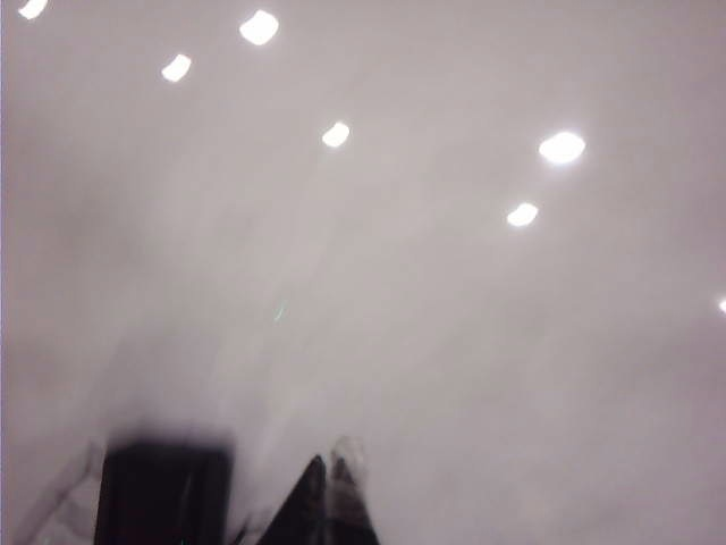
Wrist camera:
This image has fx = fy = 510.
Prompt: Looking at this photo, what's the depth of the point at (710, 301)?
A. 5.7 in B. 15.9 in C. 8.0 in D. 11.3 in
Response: C.

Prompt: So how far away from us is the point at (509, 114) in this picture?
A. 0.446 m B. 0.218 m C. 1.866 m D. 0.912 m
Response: B.

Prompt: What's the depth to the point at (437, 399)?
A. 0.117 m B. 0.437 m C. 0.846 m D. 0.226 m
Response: D.

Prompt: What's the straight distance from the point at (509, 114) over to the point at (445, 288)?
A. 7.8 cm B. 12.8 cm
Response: A.

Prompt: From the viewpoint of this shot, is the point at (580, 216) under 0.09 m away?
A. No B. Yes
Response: A.

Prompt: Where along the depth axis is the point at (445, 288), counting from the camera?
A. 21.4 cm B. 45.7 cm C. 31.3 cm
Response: A.

